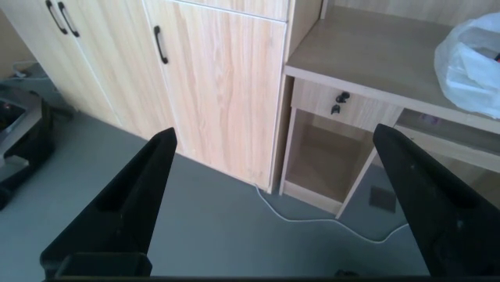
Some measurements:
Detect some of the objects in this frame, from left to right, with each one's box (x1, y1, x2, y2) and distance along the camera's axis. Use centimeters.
light wooden cabinet: [0, 0, 120, 126], 101.7 cm
black machine: [0, 85, 55, 210], 114.1 cm
light wooden cabinet: [62, 0, 175, 139], 89.1 cm
light wooden cabinet: [145, 0, 286, 187], 79.6 cm
wooden desk: [280, 6, 500, 218], 68.2 cm
white plastic bag: [434, 13, 500, 118], 54.8 cm

